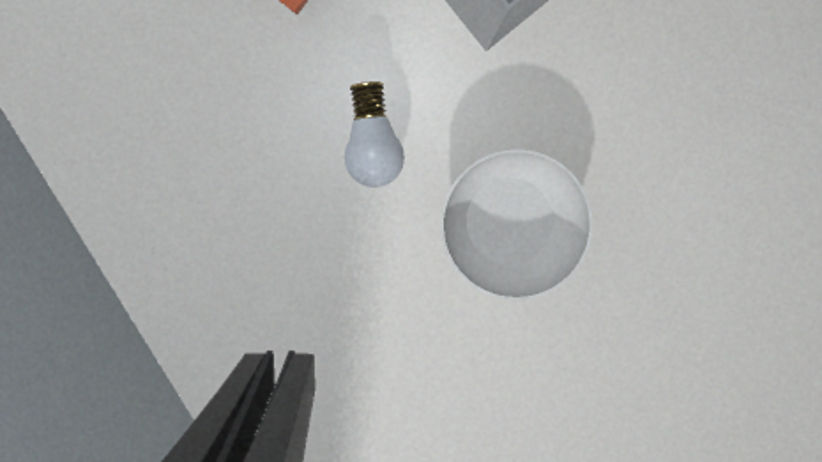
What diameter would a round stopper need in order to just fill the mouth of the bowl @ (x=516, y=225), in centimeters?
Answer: 10.4
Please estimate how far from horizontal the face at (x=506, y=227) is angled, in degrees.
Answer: 0
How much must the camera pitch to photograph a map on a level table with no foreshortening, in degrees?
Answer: 7
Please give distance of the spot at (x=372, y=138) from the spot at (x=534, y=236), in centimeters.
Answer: 14.7
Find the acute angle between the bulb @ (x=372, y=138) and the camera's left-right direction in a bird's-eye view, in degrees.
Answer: 84
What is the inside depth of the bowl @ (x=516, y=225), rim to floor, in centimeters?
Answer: 3.4
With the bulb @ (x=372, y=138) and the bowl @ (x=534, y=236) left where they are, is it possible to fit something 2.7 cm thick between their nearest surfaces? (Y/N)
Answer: Y.
